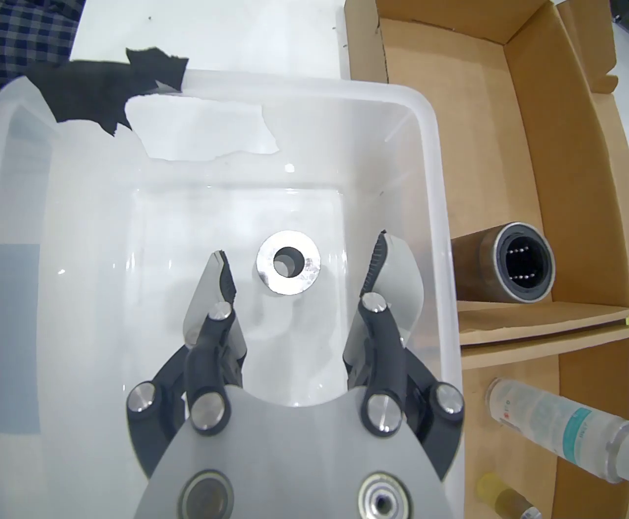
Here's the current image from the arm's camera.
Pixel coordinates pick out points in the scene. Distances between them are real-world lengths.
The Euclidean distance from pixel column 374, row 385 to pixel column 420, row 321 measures 6.1 cm.
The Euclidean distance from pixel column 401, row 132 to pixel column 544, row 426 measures 22.3 cm.
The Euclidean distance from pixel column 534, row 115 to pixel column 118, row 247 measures 41.6 cm.
